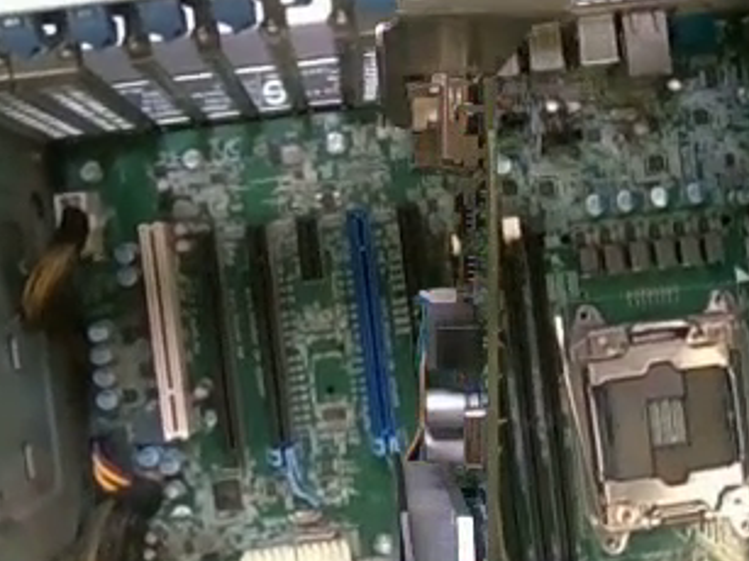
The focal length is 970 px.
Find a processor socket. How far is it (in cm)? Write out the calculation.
Location: (659, 393)
Edges: (654, 326), (672, 523)
Span in the image = √((672 - 654)² + (523 - 326)²) = 198 px
Physical span ≈ 8.0 cm
Depth = focal length · physical span / span in the image = 970 · 8.0 / 198 = 39.2 cm
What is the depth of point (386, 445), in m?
0.379
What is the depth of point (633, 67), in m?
0.361
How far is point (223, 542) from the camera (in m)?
0.392
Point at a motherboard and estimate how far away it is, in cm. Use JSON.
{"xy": [264, 252], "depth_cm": 38.5}
